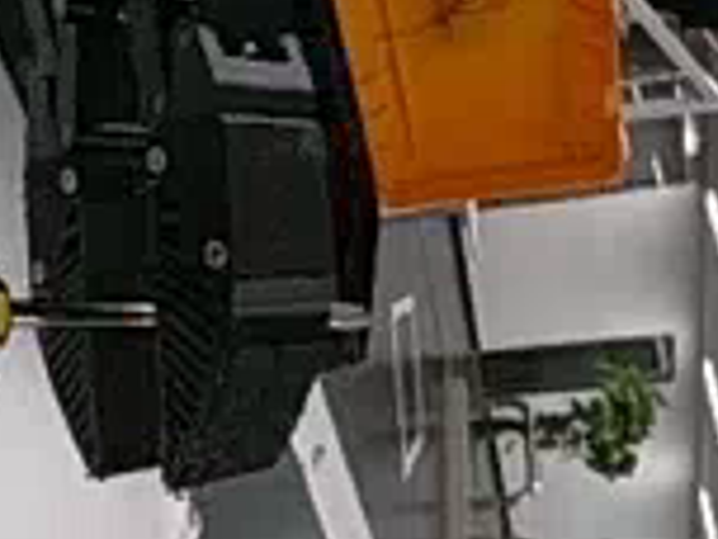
Looking through the camera, the spot at pixel (540, 276) is about 9.63 meters away.
The spot at pixel (635, 512) sits 10.01 meters from the camera.
Seen from the camera, the spot at pixel (588, 276) lies at a depth of 9.54 meters.
In this image, the depth of the spot at pixel (630, 508) is roughly 10.00 meters.
The 3D distance between the spot at pixel (531, 248) and the spot at pixel (540, 276) comes to 0.28 meters.
The distance between the lens and the spot at pixel (531, 248) is 9.59 meters.
The distance from the spot at pixel (621, 304) to the spot at pixel (588, 276) is 0.40 meters.
